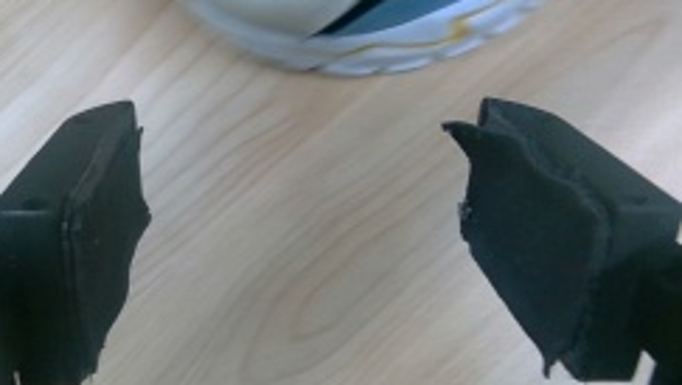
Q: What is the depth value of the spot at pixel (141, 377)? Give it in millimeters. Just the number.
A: 196
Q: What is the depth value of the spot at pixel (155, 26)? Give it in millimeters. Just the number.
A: 209
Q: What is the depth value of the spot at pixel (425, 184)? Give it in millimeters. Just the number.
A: 200
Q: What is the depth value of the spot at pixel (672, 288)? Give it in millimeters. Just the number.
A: 78
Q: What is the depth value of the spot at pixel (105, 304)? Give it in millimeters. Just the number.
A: 85
